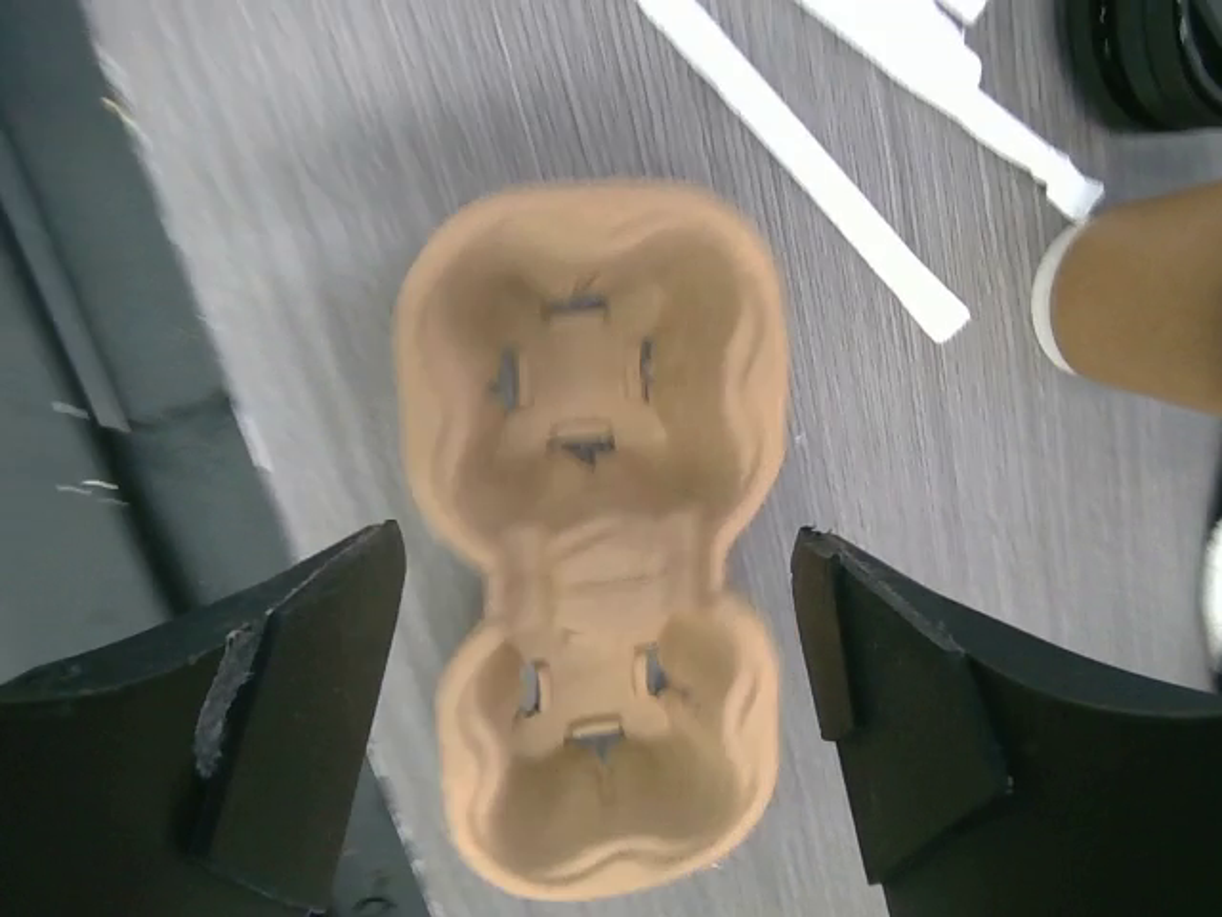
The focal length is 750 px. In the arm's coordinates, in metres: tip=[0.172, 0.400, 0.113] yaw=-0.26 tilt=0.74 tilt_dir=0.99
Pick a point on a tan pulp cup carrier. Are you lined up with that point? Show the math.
Tan pulp cup carrier: pixel (592, 352)
Where the gripper would land, going straight down: (535, 474)
Offset right in the picture ≈ 0.018 m
Offset up in the picture ≈ 0.035 m
Picture right, in the arm's axes = (cos(yaw), sin(yaw)) = (cos(-0.26), sin(-0.26)) = (0.966, -0.257)
Picture up, in the arm's axes = (-sin(yaw), cos(yaw)) = (0.257, 0.966)
Move = offset right · picture right + offset up · picture up = 0.018 · (0.966, -0.257) + 0.035 · (0.257, 0.966) = (0.026, 0.029) m
New position = tip + move = (0.172, 0.400) + (0.026, 0.029) = (0.198, 0.429) m
Distance to move = √(0.026² + 0.029²) = 0.039 m
Lined up (within 0.02 m)? 0.039 ≥ 0.02, so no
